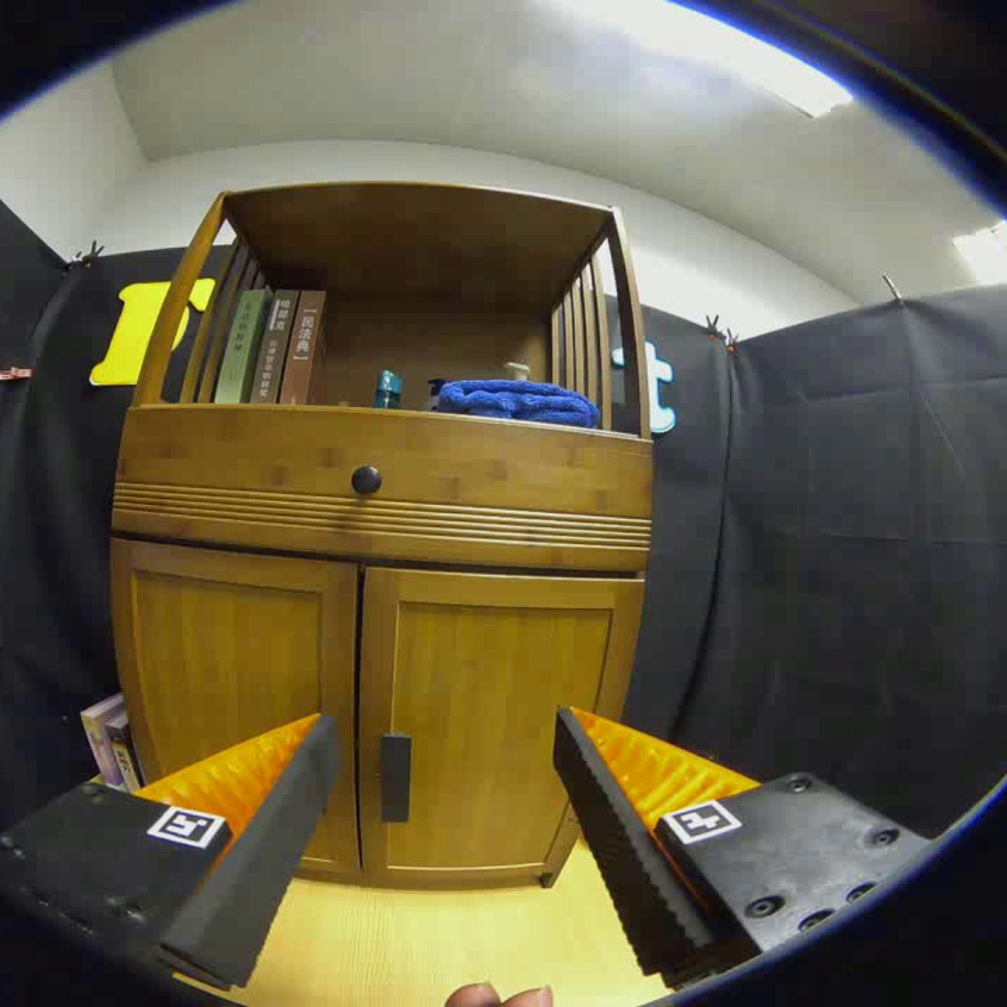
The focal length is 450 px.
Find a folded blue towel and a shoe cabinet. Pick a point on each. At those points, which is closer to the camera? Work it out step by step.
Folded blue towel: at (519, 400), depth ~ 49.9 cm
Shoe cabinet: at (382, 504), depth ~ 39.3 cm
Compare the depths: 39.3 < 49.9
Answer: shoe cabinet
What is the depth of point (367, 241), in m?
0.601
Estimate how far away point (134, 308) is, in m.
0.769
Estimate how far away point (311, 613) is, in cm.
38.7
